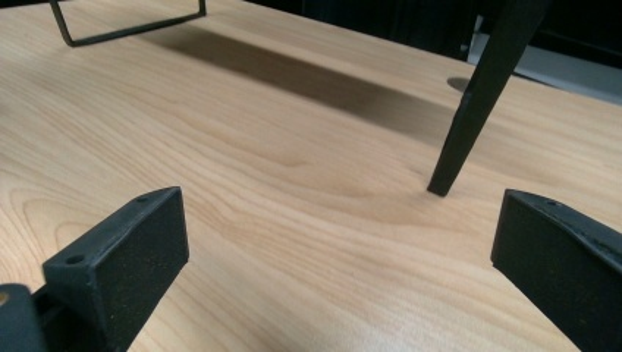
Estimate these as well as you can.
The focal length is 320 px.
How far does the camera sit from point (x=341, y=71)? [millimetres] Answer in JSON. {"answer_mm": 263}
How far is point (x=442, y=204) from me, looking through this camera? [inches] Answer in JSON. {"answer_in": 6.0}
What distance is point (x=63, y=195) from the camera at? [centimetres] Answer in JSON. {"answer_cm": 12.9}
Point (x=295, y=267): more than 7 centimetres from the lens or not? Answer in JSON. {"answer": true}
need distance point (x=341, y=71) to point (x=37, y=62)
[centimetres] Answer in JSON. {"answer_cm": 21.5}
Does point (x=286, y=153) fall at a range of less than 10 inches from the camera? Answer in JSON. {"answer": true}
